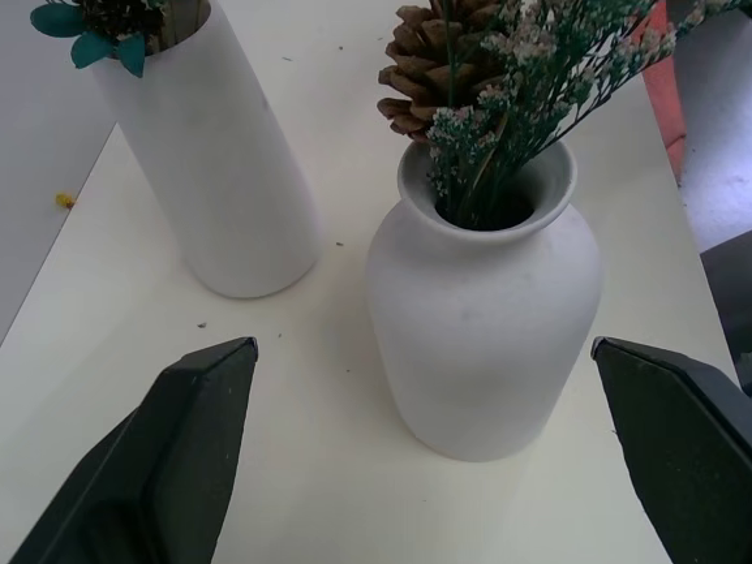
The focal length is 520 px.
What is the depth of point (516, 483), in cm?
22.3
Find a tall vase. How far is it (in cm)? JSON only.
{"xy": [482, 315], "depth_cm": 14.2}
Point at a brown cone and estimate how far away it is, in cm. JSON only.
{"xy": [419, 74], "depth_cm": 12.0}
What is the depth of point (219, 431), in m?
0.081
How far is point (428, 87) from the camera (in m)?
0.121
